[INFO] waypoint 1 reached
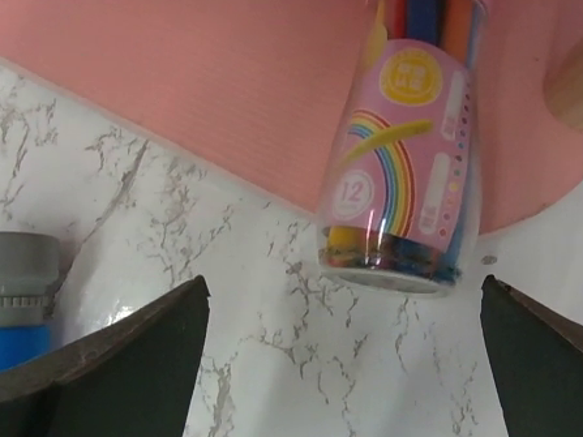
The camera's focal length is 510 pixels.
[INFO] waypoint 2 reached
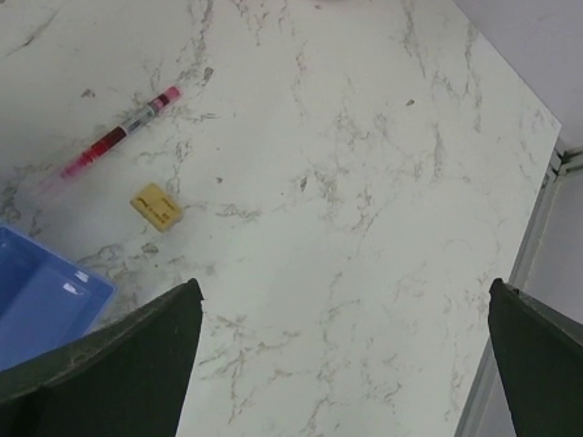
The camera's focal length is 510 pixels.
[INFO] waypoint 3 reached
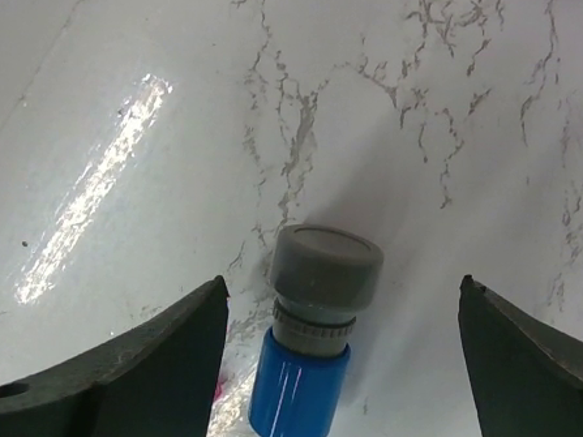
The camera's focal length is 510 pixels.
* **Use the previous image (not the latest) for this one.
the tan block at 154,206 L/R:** left
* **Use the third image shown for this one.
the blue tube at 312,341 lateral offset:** 0.3in to the left
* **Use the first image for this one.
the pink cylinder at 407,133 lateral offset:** 0.7in to the right
